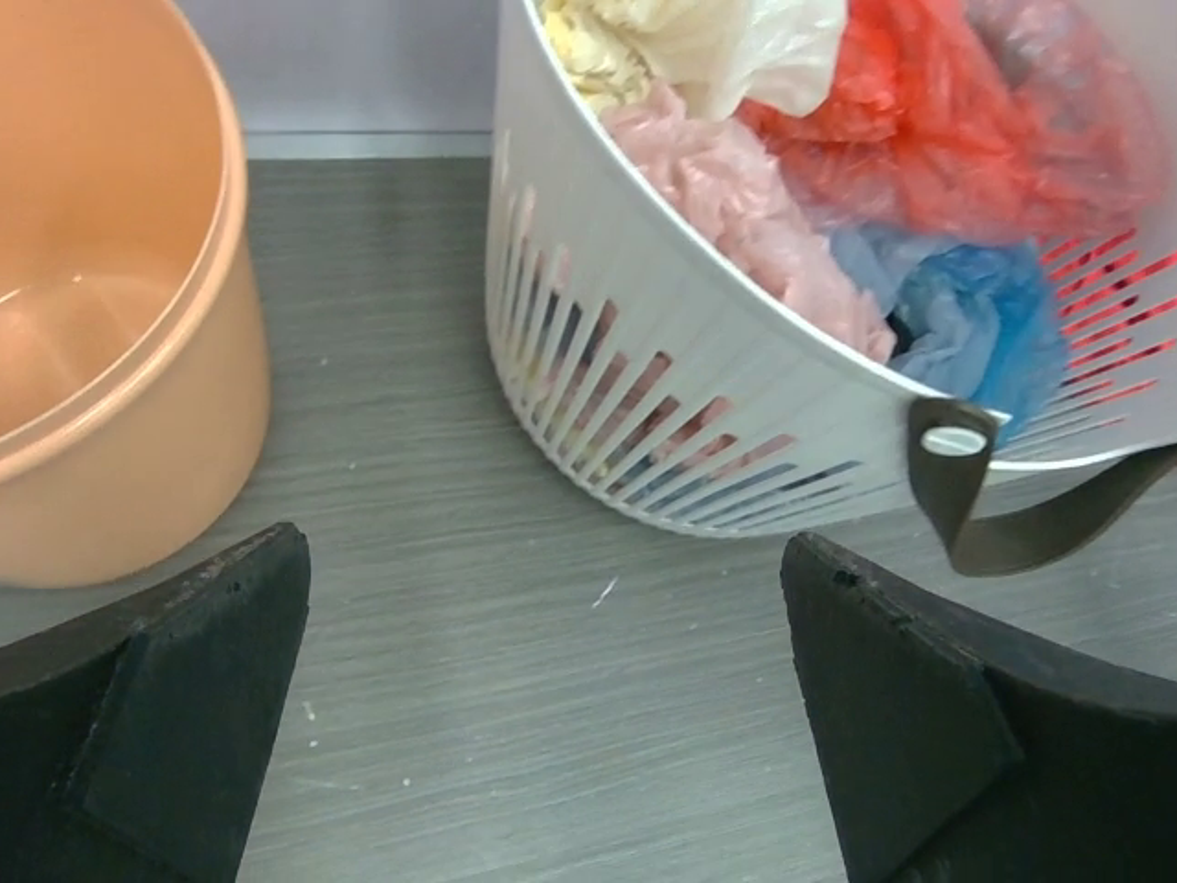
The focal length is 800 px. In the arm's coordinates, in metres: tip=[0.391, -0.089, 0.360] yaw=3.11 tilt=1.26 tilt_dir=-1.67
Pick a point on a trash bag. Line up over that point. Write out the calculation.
Trash bag: pixel (982, 137)
Going straight down, the gripper lands at: (429, 694)
Offset right in the image: about 0.236 m
Offset up in the image: about 0.242 m
Image right, in the arm's axes = (cos(yaw), sin(yaw)) = (cos(3.11), sin(3.11)) = (-1.000, 0.032)
Image up, in the arm's axes = (-sin(yaw), cos(yaw)) = (-0.032, -1.000)
Move = offset right * image right + offset up * image up = 0.236 * (-1.000, 0.032) + 0.242 * (-0.032, -1.000) = (-0.244, -0.234) m
Goal = tip + move = (0.391, -0.089) + (-0.244, -0.234) = (0.147, -0.323) m
Distance to move = sqrt((-0.244)^2 + (-0.234)^2) = 0.338 m
Already lined up (within 0.02 m)? 0.338 >= 0.02, so no
